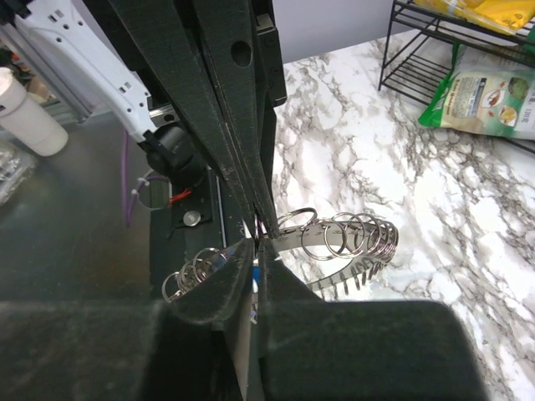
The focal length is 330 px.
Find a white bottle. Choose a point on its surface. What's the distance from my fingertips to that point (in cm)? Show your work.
Where the fingertips would meet: at (256, 245), depth: about 14.9 cm
White bottle: at (22, 117), depth: about 62.3 cm
Ahead = object depth - fingertip depth = 62.3 - 14.9 = 47.4 cm
Right of the fingertips: about -46.8 cm
Down from the fingertips: about -18.3 cm
Distance = sqrt(ahead^2 + right^2 + down^2) = sqrt(47.4^2 + (-46.8)^2 + (-18.3)^2) = 69.1 cm
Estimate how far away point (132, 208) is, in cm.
59.7
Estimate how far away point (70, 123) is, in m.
0.76
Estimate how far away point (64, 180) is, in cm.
66.5
